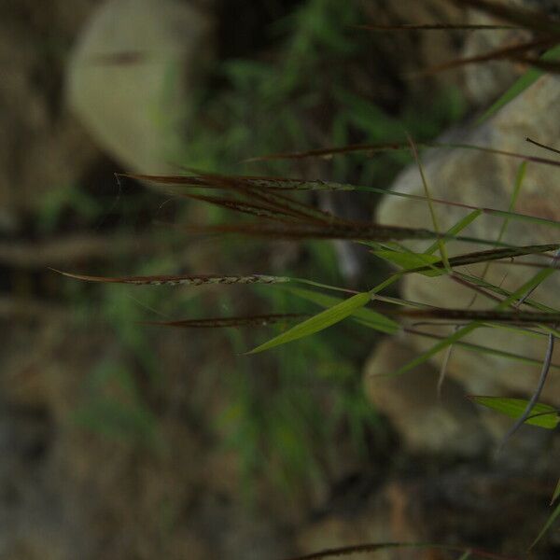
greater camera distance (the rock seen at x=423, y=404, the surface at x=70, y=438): The surface at x=70, y=438.
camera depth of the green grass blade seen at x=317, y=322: 35.8 cm.
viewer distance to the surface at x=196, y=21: 78.2 cm.
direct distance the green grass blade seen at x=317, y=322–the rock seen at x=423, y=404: 29.7 cm.
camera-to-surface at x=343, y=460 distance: 71.7 cm.
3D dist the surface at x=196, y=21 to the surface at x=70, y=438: 32.0 cm.
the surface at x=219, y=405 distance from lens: 78.7 cm.
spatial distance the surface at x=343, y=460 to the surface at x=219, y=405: 10.9 cm.
